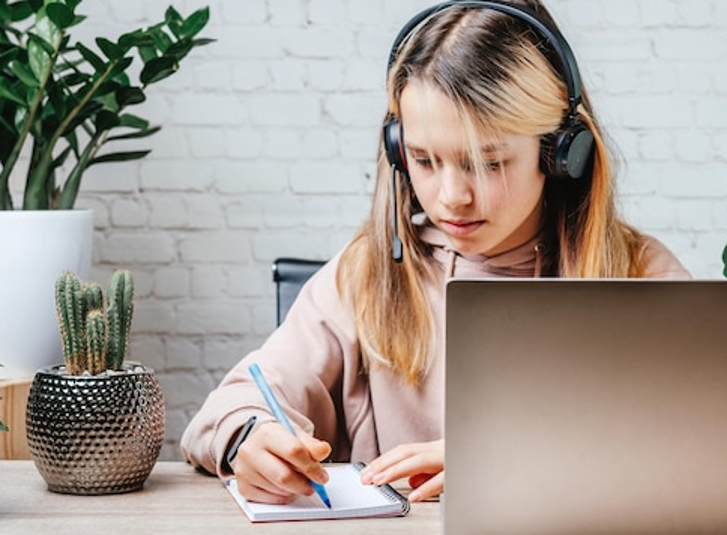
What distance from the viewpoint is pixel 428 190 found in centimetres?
134

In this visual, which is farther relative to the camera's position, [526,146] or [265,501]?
[526,146]

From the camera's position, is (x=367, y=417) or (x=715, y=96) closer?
(x=367, y=417)

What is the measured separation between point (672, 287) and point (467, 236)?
21.3 inches

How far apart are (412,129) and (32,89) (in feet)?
3.05

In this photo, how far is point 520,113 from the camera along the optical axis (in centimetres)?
131

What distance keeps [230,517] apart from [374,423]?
20.2 inches

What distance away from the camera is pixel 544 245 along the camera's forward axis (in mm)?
1508

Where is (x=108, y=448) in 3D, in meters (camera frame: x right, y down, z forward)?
(-0.26, 0.18, 1.13)

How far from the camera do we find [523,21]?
137cm

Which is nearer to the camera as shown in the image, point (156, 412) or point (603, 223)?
point (156, 412)

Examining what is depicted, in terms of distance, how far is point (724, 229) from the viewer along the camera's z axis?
247cm

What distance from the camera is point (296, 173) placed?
2471mm

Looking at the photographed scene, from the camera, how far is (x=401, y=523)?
3.39 ft

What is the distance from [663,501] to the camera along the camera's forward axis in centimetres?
86

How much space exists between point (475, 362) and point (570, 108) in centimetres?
56

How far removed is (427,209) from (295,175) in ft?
3.72

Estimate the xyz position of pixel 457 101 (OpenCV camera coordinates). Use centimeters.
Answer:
(11, -19, 130)

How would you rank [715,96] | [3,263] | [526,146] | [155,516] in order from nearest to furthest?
[155,516]
[526,146]
[3,263]
[715,96]

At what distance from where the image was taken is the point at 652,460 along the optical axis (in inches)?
33.7

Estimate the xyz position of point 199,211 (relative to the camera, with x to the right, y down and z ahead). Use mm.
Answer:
(-364, -125, 2483)

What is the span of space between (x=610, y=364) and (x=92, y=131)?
1.74 metres

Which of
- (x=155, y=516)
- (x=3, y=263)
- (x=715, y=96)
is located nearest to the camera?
(x=155, y=516)
